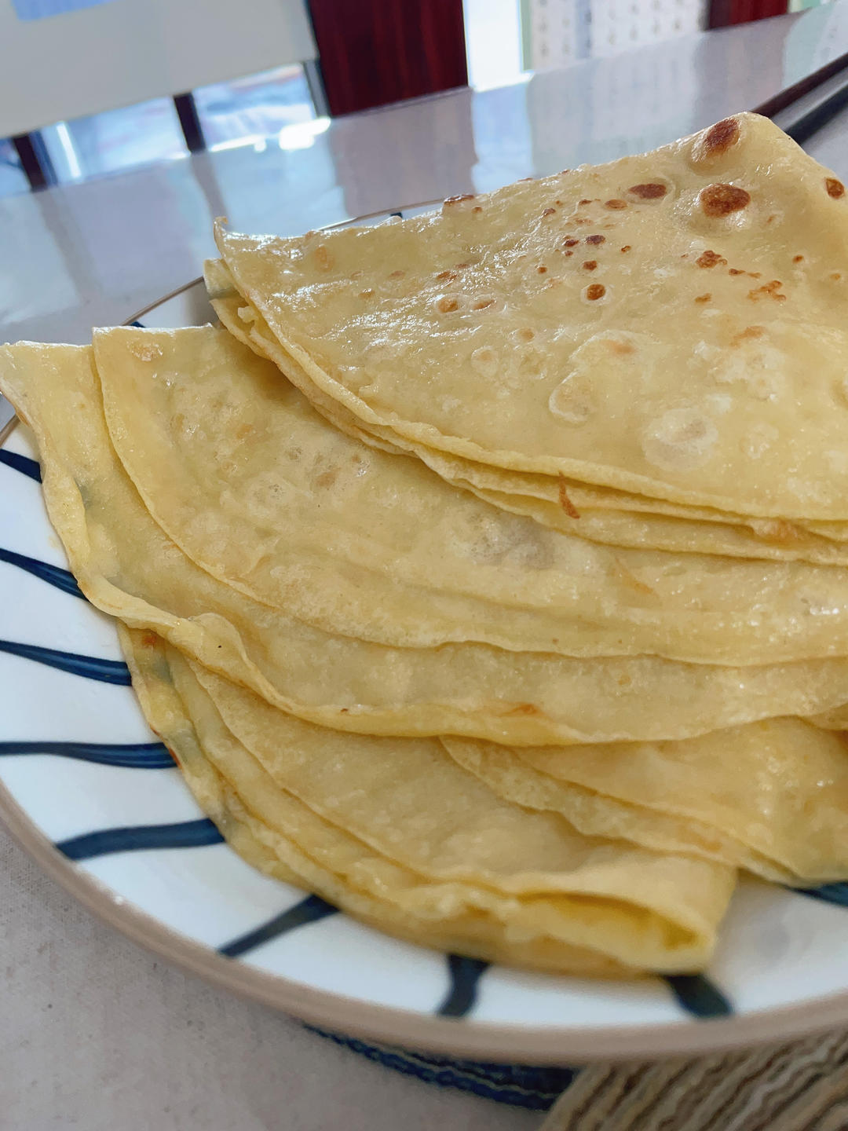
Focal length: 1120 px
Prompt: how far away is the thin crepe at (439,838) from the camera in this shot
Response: ~9.1 in.

